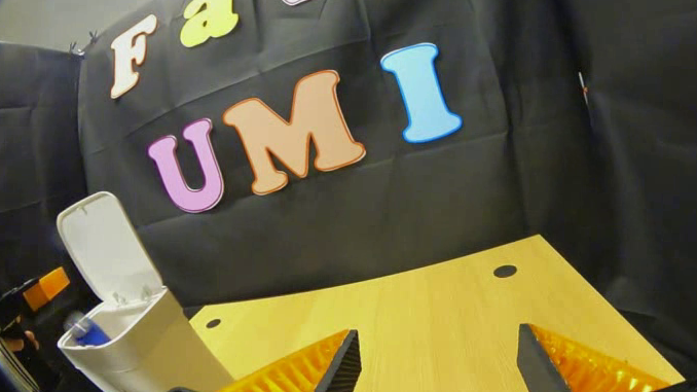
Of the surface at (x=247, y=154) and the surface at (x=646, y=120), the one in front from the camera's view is the surface at (x=646, y=120).
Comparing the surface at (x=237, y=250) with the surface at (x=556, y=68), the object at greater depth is the surface at (x=237, y=250).
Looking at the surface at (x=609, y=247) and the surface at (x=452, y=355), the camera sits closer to the surface at (x=452, y=355).
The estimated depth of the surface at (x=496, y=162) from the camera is 814 mm.
